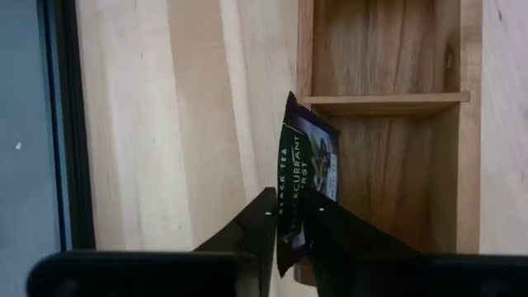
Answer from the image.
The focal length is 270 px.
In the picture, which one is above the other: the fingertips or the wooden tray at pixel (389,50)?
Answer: the wooden tray at pixel (389,50)
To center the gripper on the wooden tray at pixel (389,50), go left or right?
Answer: right
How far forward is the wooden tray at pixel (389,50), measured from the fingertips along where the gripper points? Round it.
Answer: 3 in
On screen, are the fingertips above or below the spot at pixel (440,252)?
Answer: above
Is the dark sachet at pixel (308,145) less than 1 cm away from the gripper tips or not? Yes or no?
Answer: no
